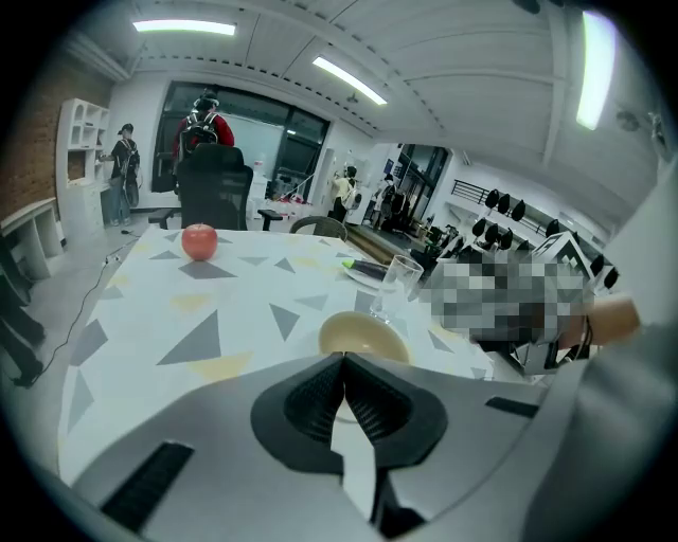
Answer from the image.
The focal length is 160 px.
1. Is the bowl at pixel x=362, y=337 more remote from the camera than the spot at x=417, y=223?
no
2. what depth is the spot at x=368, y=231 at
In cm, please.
386.9
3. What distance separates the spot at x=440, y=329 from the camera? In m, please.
0.347
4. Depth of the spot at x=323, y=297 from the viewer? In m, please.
0.323
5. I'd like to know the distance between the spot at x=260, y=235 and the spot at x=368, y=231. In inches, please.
142.8
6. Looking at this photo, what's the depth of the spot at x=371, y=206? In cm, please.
409.6
